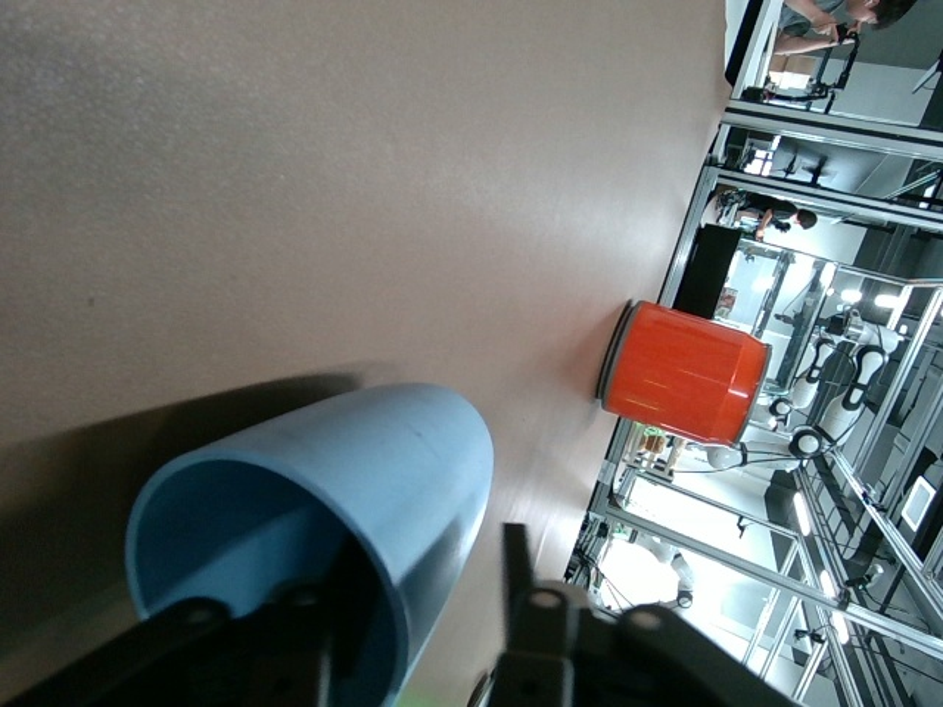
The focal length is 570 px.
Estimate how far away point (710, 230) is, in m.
1.69
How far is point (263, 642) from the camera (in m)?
0.11
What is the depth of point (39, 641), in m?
0.13
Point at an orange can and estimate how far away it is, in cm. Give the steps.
Location: (682, 374)
Edges: (664, 430), (701, 318)
Span in the image = √((701 − 664)² + (430 − 318)²) = 118 px
Actual span ≈ 16.7 cm
Depth = focal length × actual span / span in the image = 570 × 16.7 / 118 = 80.7 cm
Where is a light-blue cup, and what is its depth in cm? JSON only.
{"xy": [385, 467], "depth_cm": 13.9}
